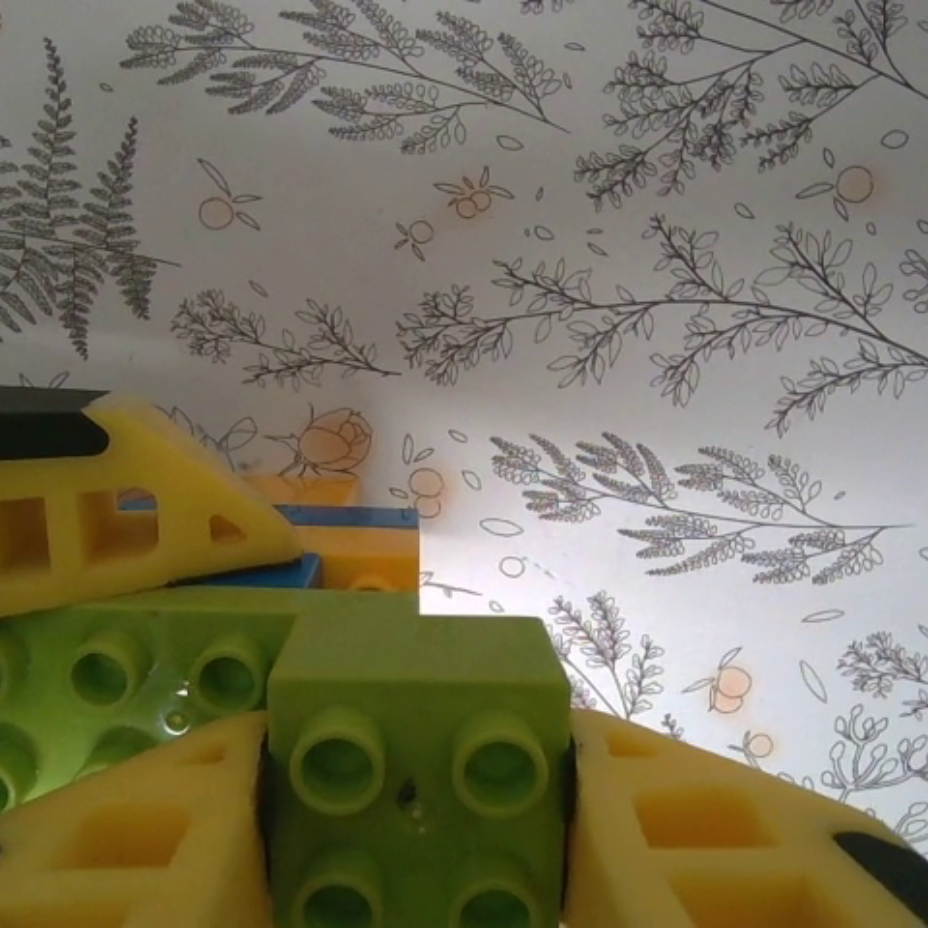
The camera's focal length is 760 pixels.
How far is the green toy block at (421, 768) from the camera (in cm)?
8.1
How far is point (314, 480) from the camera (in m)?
0.200
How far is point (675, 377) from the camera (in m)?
0.194
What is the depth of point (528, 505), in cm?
20.0
